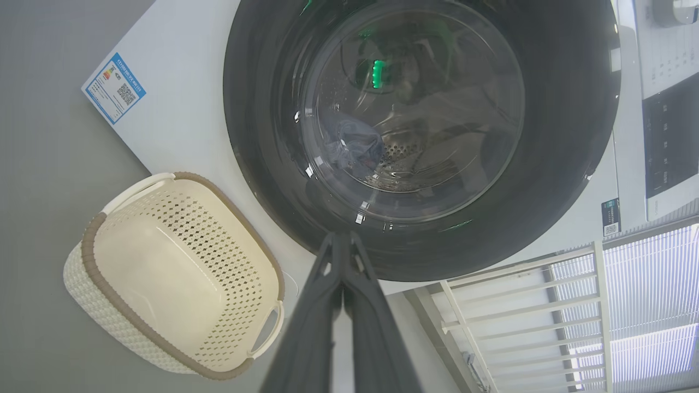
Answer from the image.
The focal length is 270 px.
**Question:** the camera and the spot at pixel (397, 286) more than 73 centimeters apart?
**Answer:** No

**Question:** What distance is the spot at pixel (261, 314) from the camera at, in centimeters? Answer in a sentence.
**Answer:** Along the camera's viewing axis, the spot at pixel (261, 314) is 47.9 centimeters out.

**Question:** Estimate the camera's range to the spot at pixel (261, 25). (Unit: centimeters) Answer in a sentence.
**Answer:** The camera is separated from the spot at pixel (261, 25) by 30.6 centimeters.

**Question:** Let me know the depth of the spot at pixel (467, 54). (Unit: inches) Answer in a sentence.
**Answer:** From where the picture was taken, the spot at pixel (467, 54) is about 12.6 inches away.

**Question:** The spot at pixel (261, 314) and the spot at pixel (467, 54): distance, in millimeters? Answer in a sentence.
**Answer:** Measured point to point, the spot at pixel (261, 314) and the spot at pixel (467, 54) are 511 millimeters apart.

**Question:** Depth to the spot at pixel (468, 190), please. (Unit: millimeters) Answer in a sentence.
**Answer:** The camera is separated from the spot at pixel (468, 190) by 385 millimeters.

